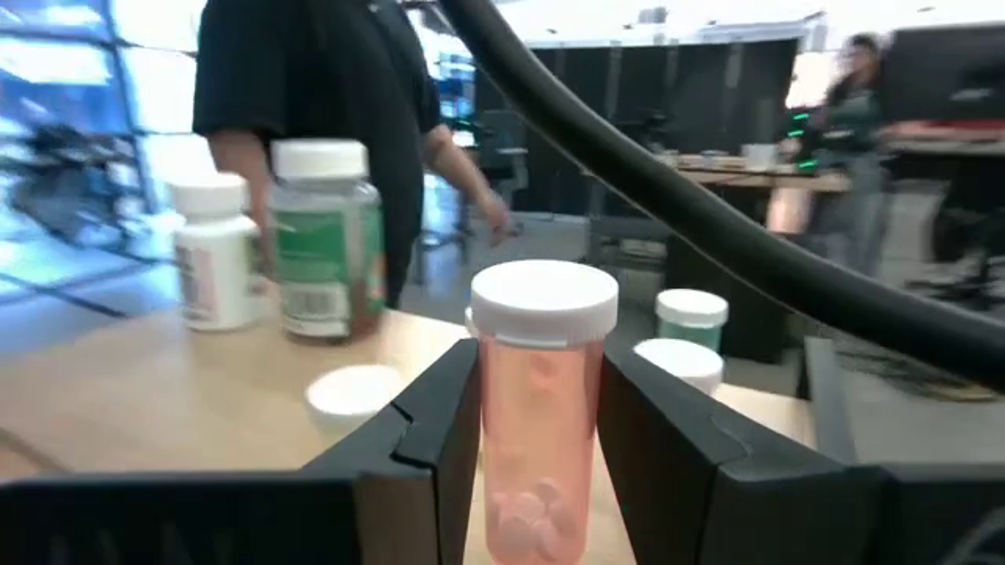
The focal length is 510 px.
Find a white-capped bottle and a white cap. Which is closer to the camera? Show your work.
White-capped bottle: at (217, 256), depth ≈ 30.4 cm
White cap: at (542, 300), depth ≈ 8.9 cm
Depths: 8.9 < 30.4
Closer: white cap
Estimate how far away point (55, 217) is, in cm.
383.8
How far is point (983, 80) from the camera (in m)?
2.354
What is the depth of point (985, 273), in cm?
260.2
